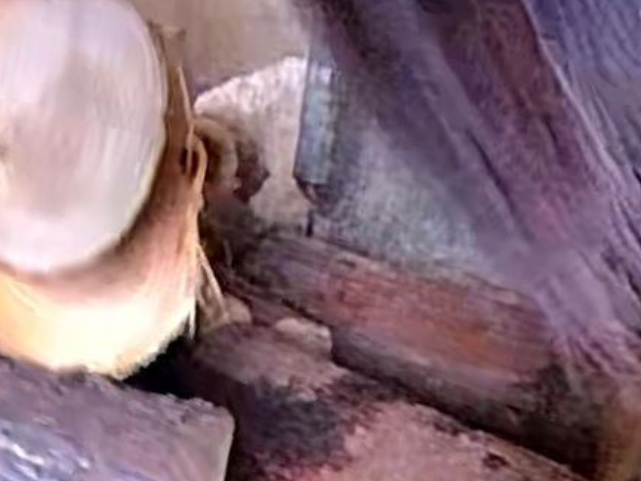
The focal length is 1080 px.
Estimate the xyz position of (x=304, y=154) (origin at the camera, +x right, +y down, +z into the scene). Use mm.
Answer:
(-24, -124, 1566)

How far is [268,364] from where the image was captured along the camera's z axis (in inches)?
36.98

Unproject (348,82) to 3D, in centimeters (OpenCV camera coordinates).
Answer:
(3.7, -21.6, 148.5)

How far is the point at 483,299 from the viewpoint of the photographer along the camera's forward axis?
1.32 meters

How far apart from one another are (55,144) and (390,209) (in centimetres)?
106.3

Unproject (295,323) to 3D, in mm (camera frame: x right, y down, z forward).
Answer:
(-27, 87, 1144)

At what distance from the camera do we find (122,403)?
1.807 feet

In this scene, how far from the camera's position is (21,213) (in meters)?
0.43

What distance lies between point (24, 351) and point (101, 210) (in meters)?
0.12

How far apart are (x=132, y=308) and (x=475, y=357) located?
28.96 inches

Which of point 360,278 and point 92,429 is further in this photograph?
point 360,278

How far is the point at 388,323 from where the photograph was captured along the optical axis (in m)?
1.29

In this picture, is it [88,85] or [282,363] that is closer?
[88,85]

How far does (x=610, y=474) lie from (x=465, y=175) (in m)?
0.43

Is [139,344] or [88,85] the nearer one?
[88,85]

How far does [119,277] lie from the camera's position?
601mm

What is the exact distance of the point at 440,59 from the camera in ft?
4.67

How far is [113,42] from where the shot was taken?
46.0 centimetres

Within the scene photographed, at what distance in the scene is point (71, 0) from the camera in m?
0.43

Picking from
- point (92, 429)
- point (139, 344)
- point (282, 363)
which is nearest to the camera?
point (92, 429)

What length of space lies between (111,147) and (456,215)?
999 mm

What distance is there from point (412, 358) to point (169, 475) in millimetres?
762

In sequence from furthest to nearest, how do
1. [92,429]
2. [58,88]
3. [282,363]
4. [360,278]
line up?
[360,278]
[282,363]
[92,429]
[58,88]
